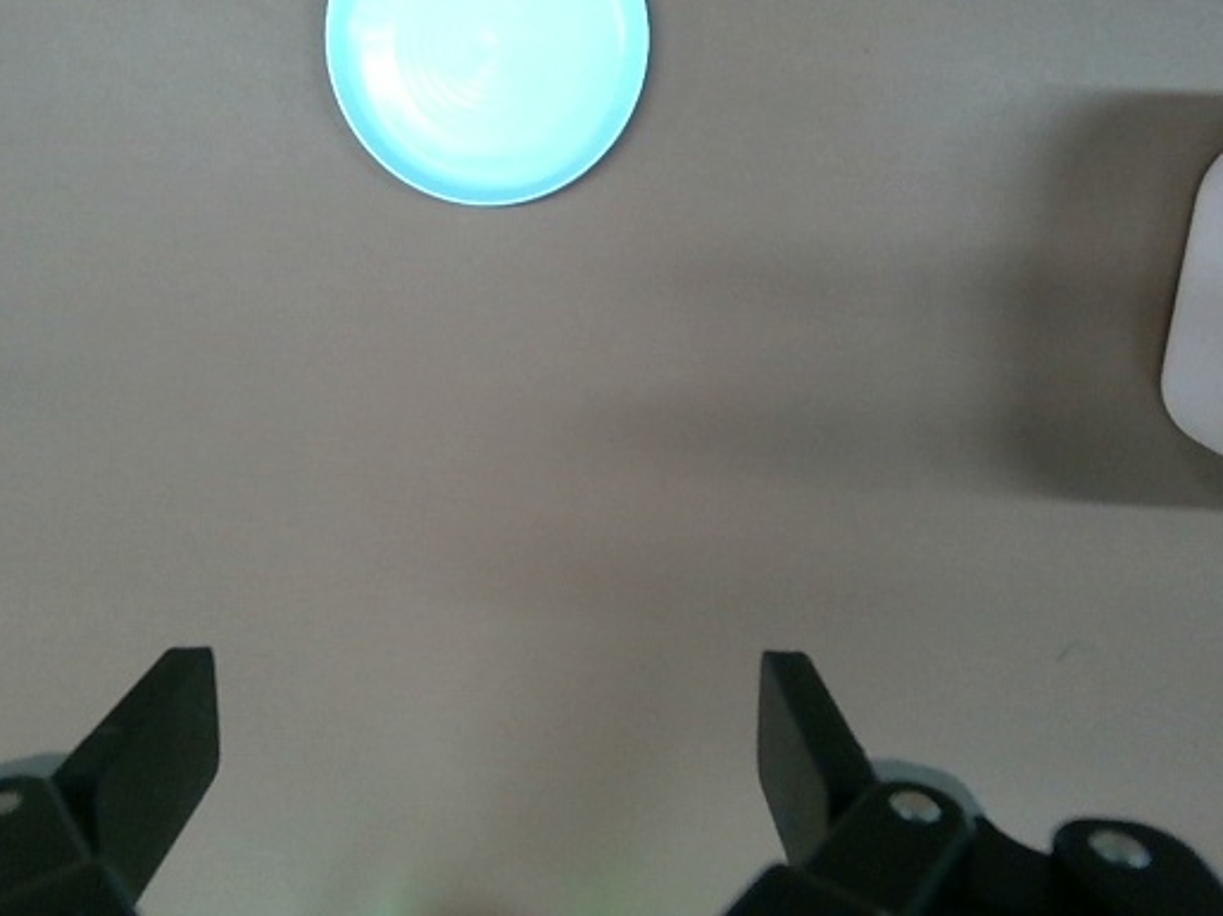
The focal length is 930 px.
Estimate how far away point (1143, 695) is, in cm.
62.9
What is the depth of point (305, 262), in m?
0.57
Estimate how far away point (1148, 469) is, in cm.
59.4
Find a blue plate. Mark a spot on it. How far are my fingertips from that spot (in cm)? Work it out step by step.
Where the fingertips would meet: pixel (487, 703), depth ≈ 16.4 cm
Blue plate: pixel (486, 13), depth ≈ 53.7 cm
Ahead = object depth − fingertip depth = 53.7 − 16.4 = 37.3 cm
Right of the fingertips ≈ -2.4 cm
Down from the fingertips ≈ -26.2 cm
Total distance = √(ahead² + right² + down²) = √(37.3² + (-2.4)² + (-26.2)²) = 45.6 cm
